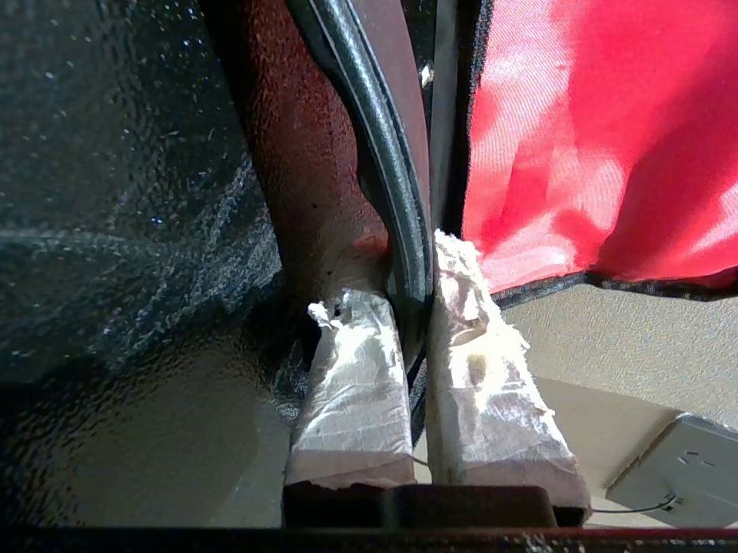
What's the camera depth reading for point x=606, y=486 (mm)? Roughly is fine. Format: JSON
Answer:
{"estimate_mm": 487}
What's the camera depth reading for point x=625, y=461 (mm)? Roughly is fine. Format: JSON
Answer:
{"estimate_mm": 452}
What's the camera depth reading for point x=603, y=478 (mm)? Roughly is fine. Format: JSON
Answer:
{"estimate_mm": 481}
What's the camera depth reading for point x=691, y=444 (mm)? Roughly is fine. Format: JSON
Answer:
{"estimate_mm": 393}
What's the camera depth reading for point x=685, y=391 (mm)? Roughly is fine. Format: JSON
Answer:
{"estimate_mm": 366}
